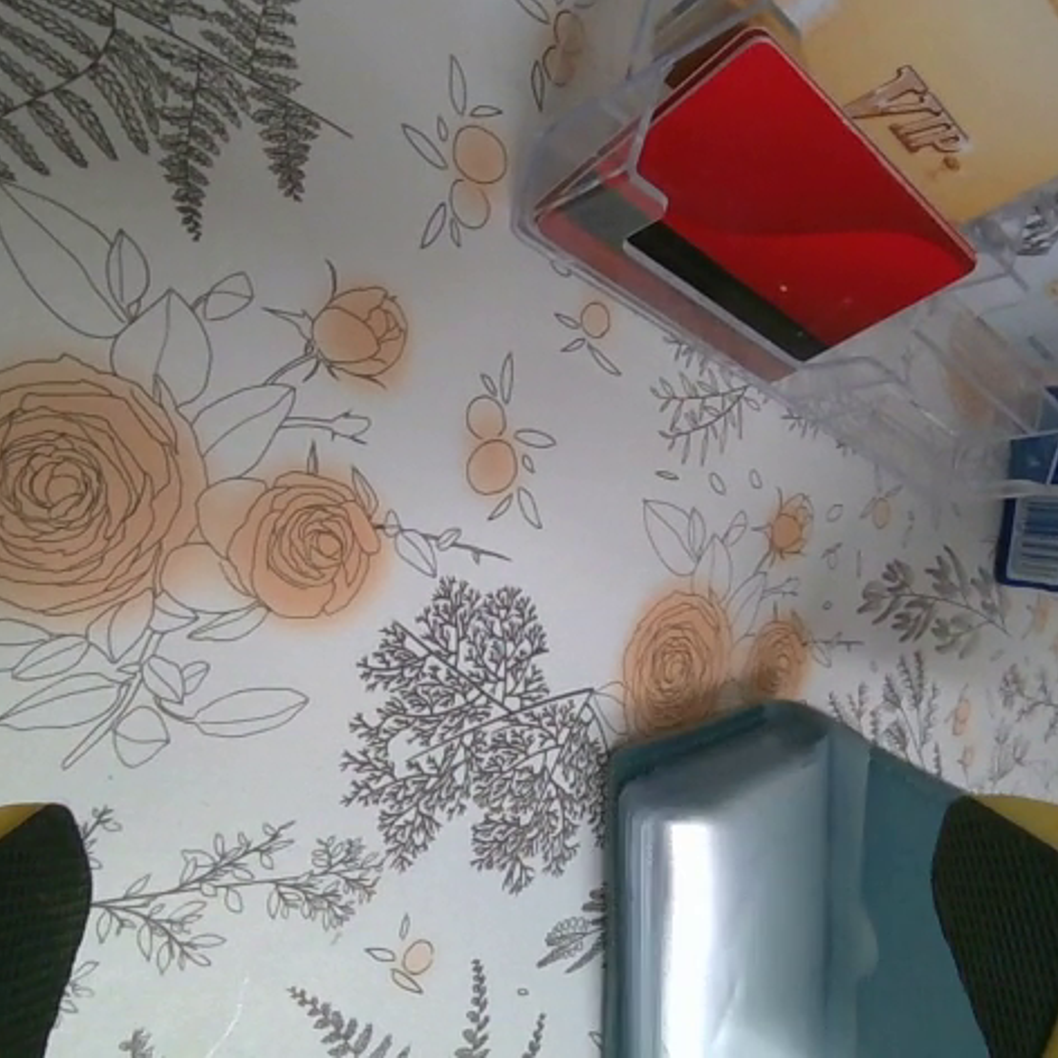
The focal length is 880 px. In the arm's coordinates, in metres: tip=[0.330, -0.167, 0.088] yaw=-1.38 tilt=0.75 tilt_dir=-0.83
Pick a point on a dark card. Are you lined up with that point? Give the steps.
Dark card: pixel (731, 285)
Spot straight below the gripper: (244, 695)
Gap right in the picture ≈ 0.104 m
Gap up in the picture ≈ 0.076 m
Picture right, in the arm's axes = (cos(yaw), sin(yaw)) = (cos(-1.38), sin(-1.38)) = (0.190, -0.982)
Picture up, in the arm's axes = (-sin(yaw), cos(yaw)) = (0.982, 0.190)
Move = gap right · picture right + gap up · picture up = 0.104 · (0.190, -0.982) + 0.076 · (0.982, 0.190) = (0.094, -0.088) m
Target = tip + move = (0.330, -0.167) + (0.094, -0.088) = (0.424, -0.255) m
Length of the move = √(0.094² + (-0.088)²) = 0.129 m
Lined up (within 0.02 m)? 0.129 ≥ 0.02, so no
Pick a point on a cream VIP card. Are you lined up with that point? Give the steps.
Cream VIP card: pixel (956, 97)
Spot straight below the gripper: (244, 695)
Gap right in the picture ≈ 0.120 m
Gap up in the picture ≈ 0.107 m
Picture right, in the arm's axes = (cos(yaw), sin(yaw)) = (cos(-1.38), sin(-1.38)) = (0.190, -0.982)
Picture up, in the arm's axes = (-sin(yaw), cos(yaw)) = (0.982, 0.190)
Move = gap right · picture right + gap up · picture up = 0.120 · (0.190, -0.982) + 0.107 · (0.982, 0.190) = (0.128, -0.098) m
Target = tip + move = (0.330, -0.167) + (0.128, -0.098) = (0.458, -0.265) m
Length of the move = √(0.128² + (-0.098)²) = 0.161 m
Lined up (within 0.02 m)? 0.161 ≥ 0.02, so no
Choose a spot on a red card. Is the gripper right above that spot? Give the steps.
Red card: pixel (790, 196)
Spot straight below the gripper: (244, 695)
Gap right in the picture ≈ 0.097 m
Gap up in the picture ≈ 0.089 m
Picture right, in the arm's axes = (cos(yaw), sin(yaw)) = (cos(-1.38), sin(-1.38)) = (0.190, -0.982)
Picture up, in the arm's axes = (-sin(yaw), cos(yaw)) = (0.982, 0.190)
Move = gap right · picture right + gap up · picture up = 0.097 · (0.190, -0.982) + 0.089 · (0.982, 0.190) = (0.106, -0.078) m
Target = tip + move = (0.330, -0.167) + (0.106, -0.078) = (0.436, -0.245) m
Length of the move = √(0.106² + (-0.078)²) = 0.132 m
Lined up (within 0.02 m)? 0.132 ≥ 0.02, so no
